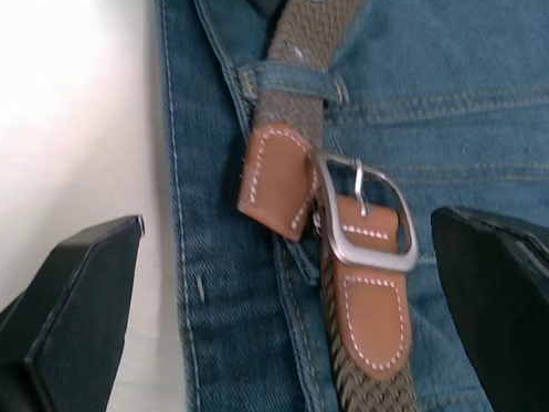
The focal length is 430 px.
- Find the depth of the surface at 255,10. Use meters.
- about 0.151 m
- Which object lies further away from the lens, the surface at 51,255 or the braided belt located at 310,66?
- the braided belt located at 310,66
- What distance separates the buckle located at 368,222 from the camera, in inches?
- about 5.0 in
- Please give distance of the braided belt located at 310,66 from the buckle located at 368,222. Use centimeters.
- about 5.6 cm
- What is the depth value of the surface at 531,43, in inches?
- about 7.8 in
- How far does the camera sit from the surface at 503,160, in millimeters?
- about 168 mm
